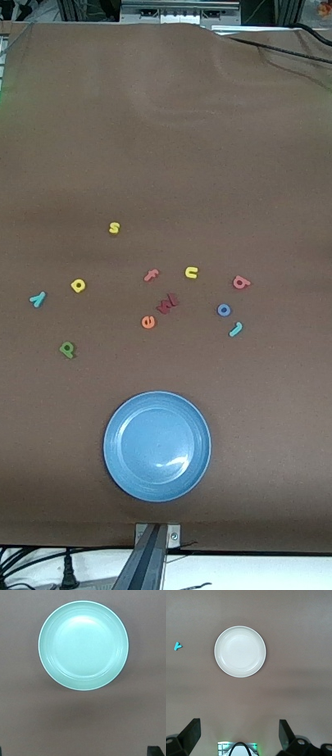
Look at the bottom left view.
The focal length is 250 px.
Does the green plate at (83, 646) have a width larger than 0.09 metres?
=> Yes
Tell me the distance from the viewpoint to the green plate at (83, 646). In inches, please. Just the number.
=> 22.0
